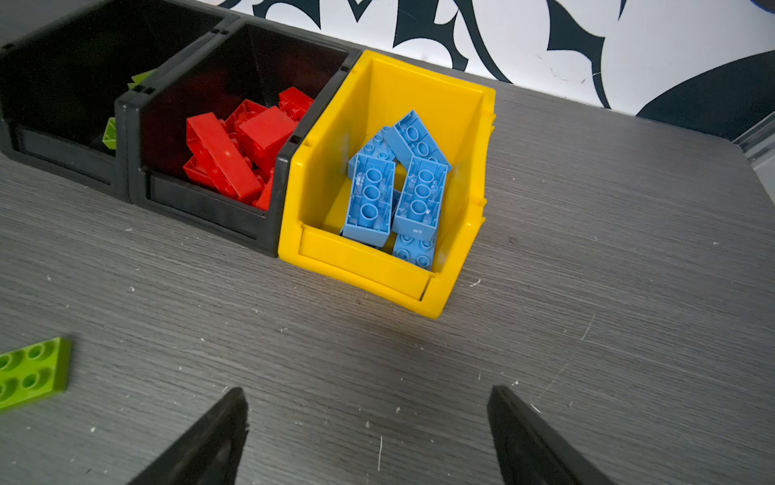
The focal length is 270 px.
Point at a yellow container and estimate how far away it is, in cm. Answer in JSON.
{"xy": [386, 88], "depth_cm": 24.8}
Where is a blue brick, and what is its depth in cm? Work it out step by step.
Pixel: (369, 207)
Edges: (350, 197), (392, 205)
Size in the image = sqrt((392 - 350)**2 + (205 - 197)**2) = 43 px
Real size ~ 3.2 cm
Depth = focal length * real size / size in the image = 270 * 3.2 / 43 = 20.1 cm
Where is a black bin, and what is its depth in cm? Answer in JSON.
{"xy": [264, 57], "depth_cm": 26.8}
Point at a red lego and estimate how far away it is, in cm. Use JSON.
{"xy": [294, 103], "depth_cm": 27.1}
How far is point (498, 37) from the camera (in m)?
0.391
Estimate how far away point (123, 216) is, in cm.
23.2
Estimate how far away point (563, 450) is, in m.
0.066
